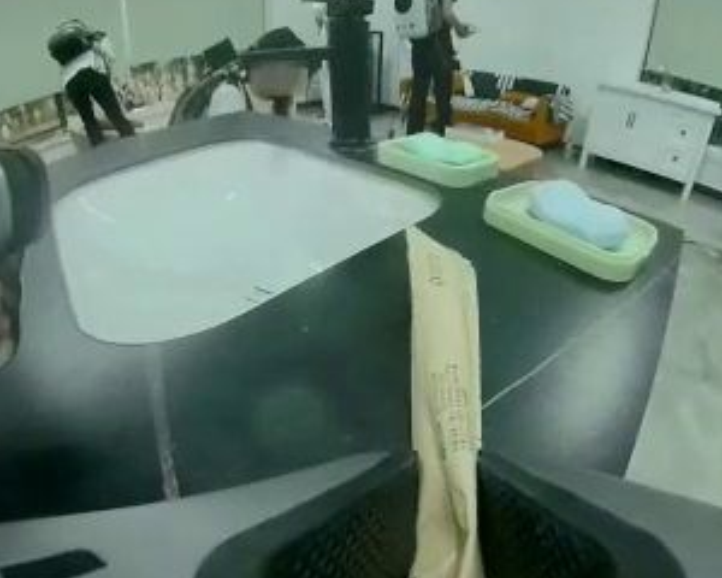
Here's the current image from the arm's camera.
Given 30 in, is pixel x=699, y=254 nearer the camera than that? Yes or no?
no

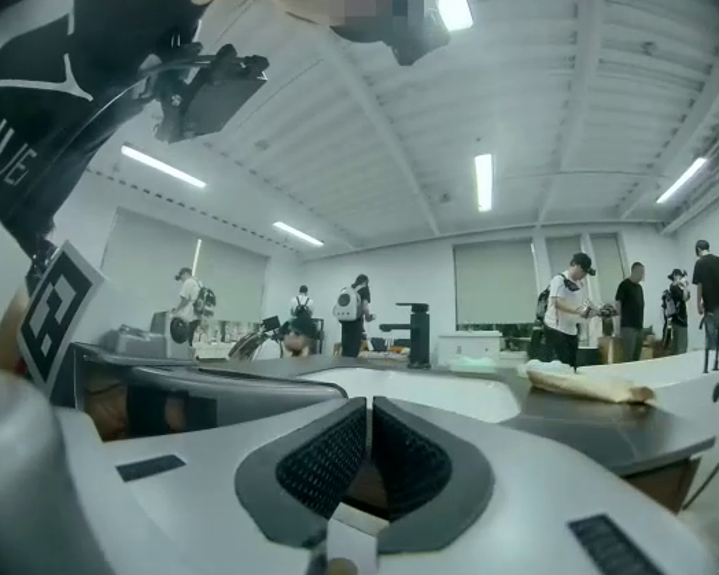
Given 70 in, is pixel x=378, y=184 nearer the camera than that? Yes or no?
no

